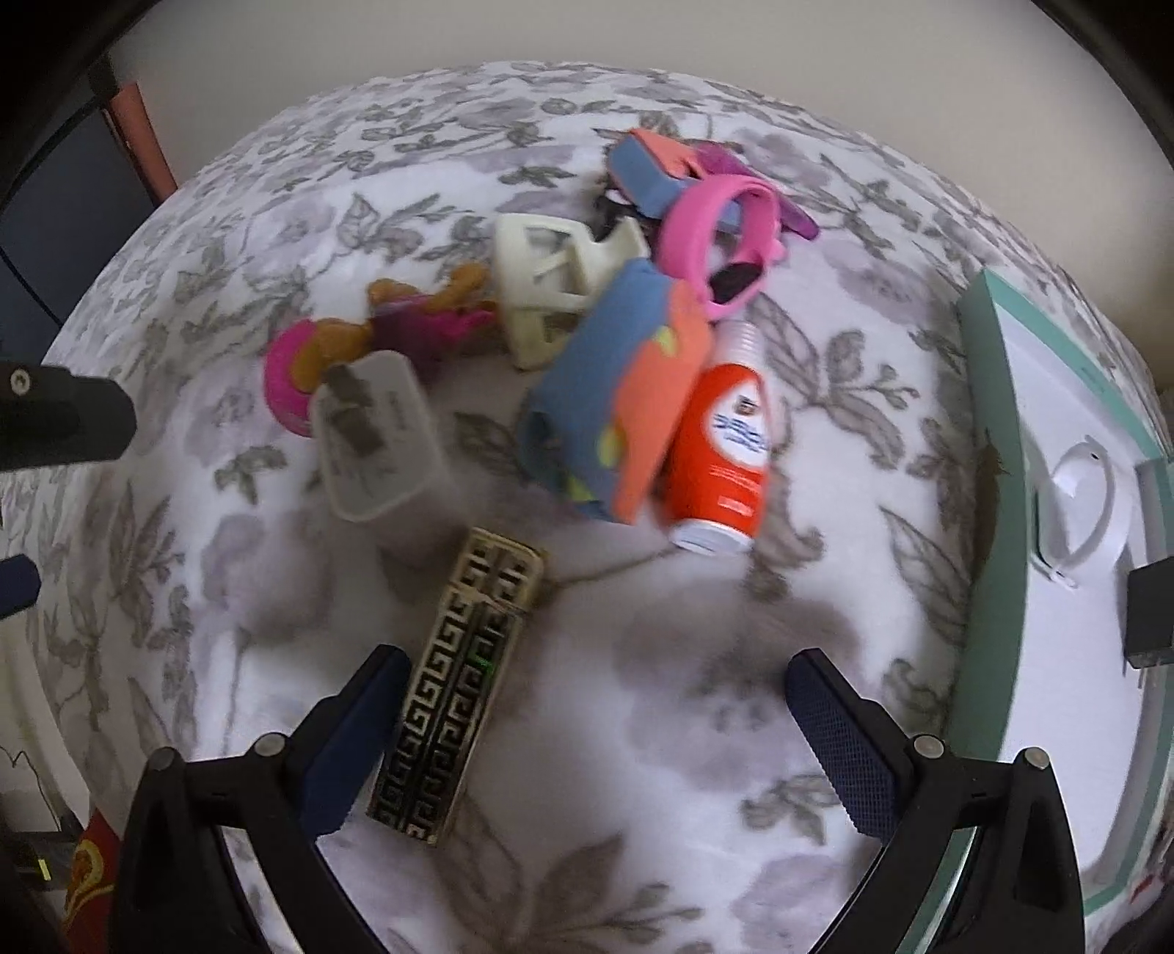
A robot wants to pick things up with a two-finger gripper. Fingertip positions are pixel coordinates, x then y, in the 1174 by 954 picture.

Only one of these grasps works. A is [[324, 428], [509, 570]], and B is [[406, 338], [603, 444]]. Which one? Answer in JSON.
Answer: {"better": "A", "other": "misses"}

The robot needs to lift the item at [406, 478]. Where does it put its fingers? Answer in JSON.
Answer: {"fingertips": [[332, 525], [493, 426]]}

